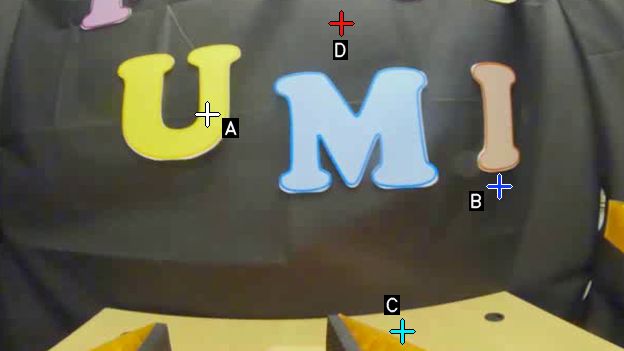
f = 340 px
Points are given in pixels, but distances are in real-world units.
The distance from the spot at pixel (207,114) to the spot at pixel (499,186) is 864 mm.
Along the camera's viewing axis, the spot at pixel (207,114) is 871 mm out.
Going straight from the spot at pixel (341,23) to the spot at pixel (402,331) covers 965 mm.
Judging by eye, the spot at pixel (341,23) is 911 mm from the camera.
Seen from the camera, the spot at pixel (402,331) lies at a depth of 711 mm.
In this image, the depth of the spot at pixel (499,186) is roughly 866 mm.
